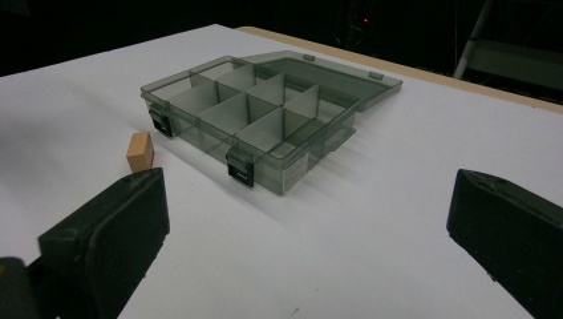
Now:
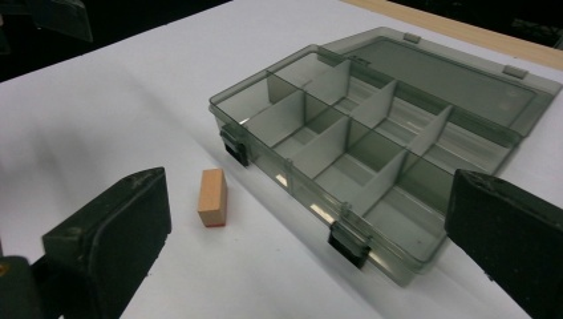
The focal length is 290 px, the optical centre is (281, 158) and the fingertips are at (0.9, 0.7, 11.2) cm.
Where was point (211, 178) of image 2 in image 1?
[139, 137]
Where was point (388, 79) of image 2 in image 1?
[278, 72]
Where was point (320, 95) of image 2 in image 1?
[227, 83]
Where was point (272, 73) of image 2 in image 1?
[195, 74]
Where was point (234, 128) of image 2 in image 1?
[159, 104]
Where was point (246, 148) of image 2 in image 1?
[169, 119]
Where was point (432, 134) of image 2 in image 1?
[310, 109]
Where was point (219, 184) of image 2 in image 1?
[145, 140]
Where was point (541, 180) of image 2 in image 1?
[384, 134]
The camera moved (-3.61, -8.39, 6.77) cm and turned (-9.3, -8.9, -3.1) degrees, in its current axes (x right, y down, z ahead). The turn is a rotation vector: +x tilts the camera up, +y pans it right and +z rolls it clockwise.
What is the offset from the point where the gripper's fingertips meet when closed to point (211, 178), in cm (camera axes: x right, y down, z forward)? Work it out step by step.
In image 1: (139, 137)
Lens distortion: small
Without the rotation = (139, 137) rotated by (9.3, 8.9, 3.1) degrees = (191, 85)
Disparity in y = 85 - 178 = -93 px
Pixels from centre = 85 - 158 = -73 px
Depth = (focal length · move down - pixels from centre · move ahead) / disparity = (290 · (-8.39) - (-73) · 6.77) / (-93) = (-2433.1 - (-494.21)) / (-93) = -1938.89 / (-93) = 20.8 cm
Right of the camera = (x - centre x) · depth / focal length = (211 - 281) · 20.8 / 290 = -5.0 cm
Down from the camera = (y - centre y) · depth / focal length = (178 - 158) · 20.8 / 290 = 1.4 cm
Offset = (right, down, depth) - fingertips = (-5.0, 1.4, 20.8) - (0.9, 0.7, 11.2) = (-5.9, 0.7, 9.6) cm
Would the fingertips close on that exact spot? no
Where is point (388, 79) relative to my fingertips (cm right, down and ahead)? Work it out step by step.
In image 1: (278, 72)
Lens distortion: small
Without the rotation = (278, 72) rotated by (9.3, 8.9, 3.1) degrees = (331, 17)
Disparity in y = 17 - 79 = -62 px
Pixels from centre = 17 - 158 = -141 px
Depth = (focal length · move down - pixels from centre · move ahead) / disparity = (290 · (-8.39) - (-141) · 6.77) / (-62) = (-2433.1 - (-954.57)) / (-62) = -1478.53 / (-62) = 23.8 cm
Right of the camera = (x - centre x) · depth / focal length = (388 - 281) · 23.8 / 290 = 8.8 cm
Down from the camera = (y - centre y) · depth / focal length = (79 - 158) · 23.8 / 290 = -6.5 cm
Offset = (right, down, depth) - fingertips = (8.8, -6.5, 23.8) - (0.9, 0.7, 11.2) = (7.9, -7.2, 12.6) cm
Would the fingertips close on that exact spot? no
